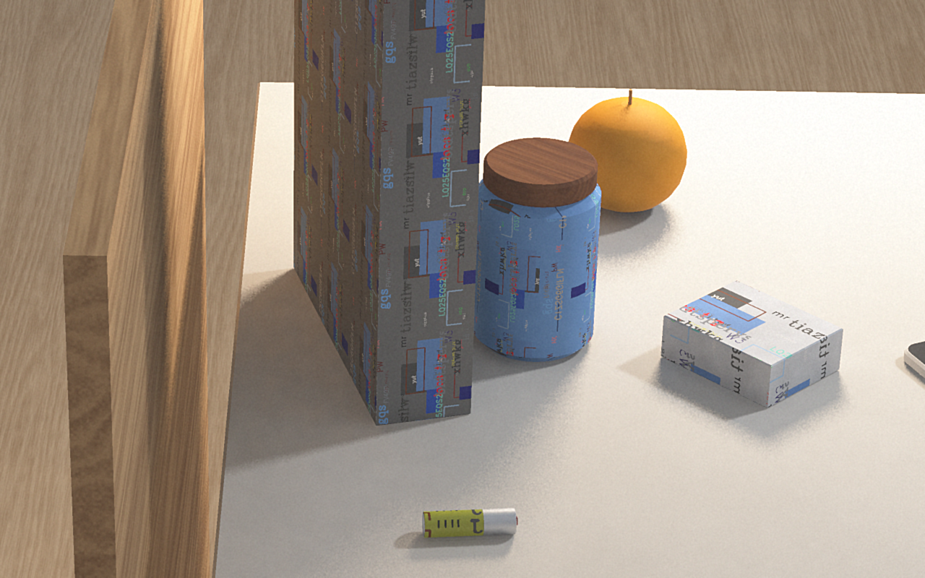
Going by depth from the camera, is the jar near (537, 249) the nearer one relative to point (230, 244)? Yes
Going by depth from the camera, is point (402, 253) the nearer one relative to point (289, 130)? Yes
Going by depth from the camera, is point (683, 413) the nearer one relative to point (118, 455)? No
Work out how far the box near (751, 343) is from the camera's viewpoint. Approximately 178 centimetres
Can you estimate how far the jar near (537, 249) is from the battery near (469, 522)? Approximately 21 centimetres
